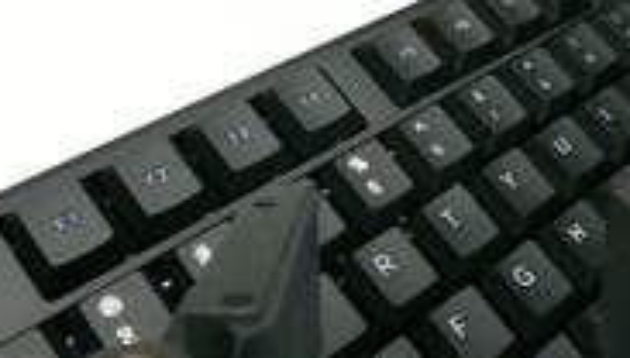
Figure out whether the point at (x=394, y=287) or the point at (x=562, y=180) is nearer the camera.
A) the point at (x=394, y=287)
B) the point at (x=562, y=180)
A) the point at (x=394, y=287)
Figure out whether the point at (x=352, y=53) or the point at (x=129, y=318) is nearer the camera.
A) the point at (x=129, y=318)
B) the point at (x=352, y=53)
A) the point at (x=129, y=318)
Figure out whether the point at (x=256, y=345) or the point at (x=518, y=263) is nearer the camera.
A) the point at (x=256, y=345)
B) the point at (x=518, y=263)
A) the point at (x=256, y=345)
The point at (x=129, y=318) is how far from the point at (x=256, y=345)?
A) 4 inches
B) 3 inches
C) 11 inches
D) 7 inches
B) 3 inches
